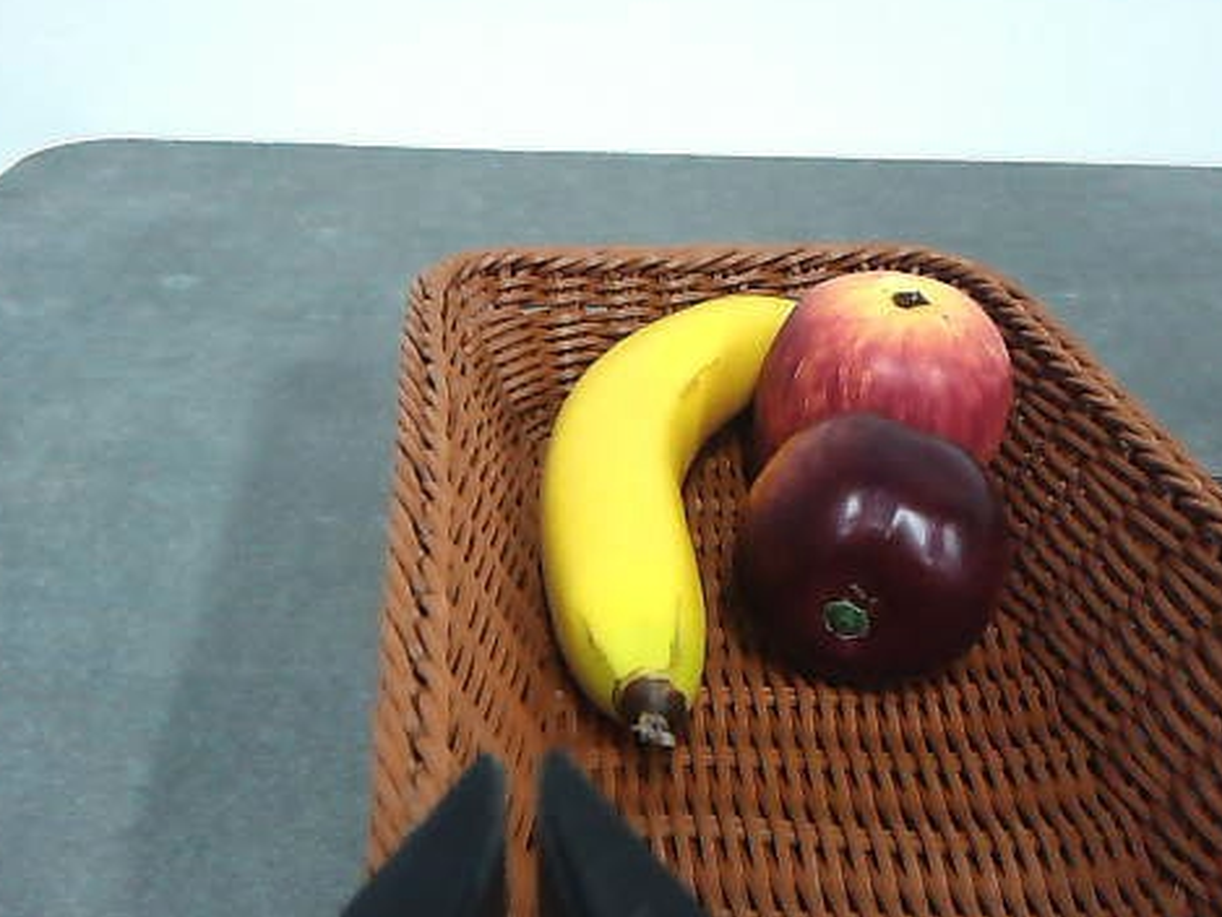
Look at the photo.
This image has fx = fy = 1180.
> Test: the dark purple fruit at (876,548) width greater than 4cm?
yes
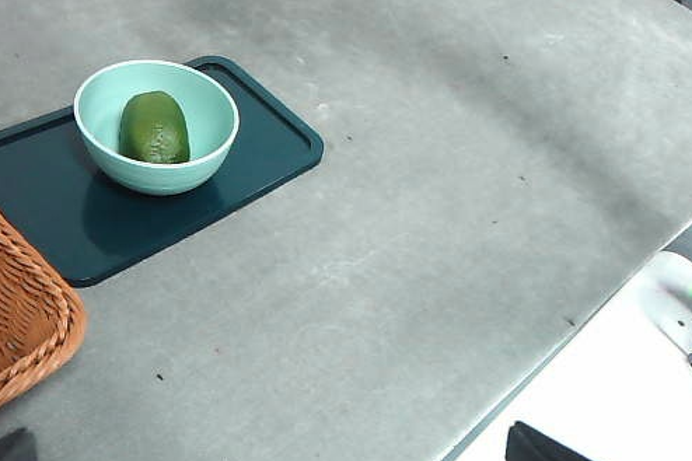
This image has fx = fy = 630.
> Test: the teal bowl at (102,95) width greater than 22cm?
no
